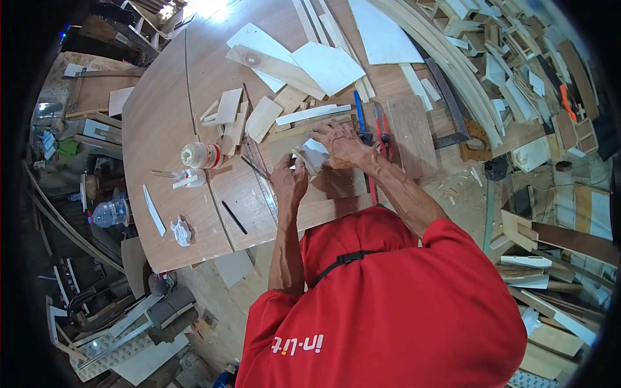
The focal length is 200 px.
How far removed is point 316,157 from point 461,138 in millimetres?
391

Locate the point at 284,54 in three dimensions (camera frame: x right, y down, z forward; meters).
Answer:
(-0.111, -0.443, 0.476)

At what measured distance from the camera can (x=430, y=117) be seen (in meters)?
0.444

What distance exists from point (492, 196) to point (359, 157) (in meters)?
1.382

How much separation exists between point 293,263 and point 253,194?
291 millimetres

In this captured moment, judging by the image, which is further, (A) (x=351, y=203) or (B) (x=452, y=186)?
(B) (x=452, y=186)

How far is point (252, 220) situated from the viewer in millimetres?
595

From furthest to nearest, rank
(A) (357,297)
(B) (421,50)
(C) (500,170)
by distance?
(C) (500,170)
(B) (421,50)
(A) (357,297)

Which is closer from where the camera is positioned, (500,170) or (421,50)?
(421,50)

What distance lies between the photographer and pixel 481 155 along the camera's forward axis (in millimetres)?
408

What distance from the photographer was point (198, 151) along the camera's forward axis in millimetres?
477

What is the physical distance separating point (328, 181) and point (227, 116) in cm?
39.1

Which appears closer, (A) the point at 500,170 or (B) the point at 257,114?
(B) the point at 257,114

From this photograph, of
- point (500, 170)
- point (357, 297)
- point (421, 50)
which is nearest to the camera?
point (357, 297)

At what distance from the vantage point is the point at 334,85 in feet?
1.505

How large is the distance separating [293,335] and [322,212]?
365 mm

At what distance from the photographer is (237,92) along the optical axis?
1.782ft

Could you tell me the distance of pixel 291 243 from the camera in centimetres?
38.8

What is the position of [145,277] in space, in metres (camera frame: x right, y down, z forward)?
(-2.190, 0.955, 1.607)

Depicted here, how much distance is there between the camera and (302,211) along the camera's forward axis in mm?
566

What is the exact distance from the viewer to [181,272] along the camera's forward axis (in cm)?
177.5

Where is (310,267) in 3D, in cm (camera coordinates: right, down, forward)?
(-2.5, 15.4, 44.4)

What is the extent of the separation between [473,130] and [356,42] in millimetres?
423
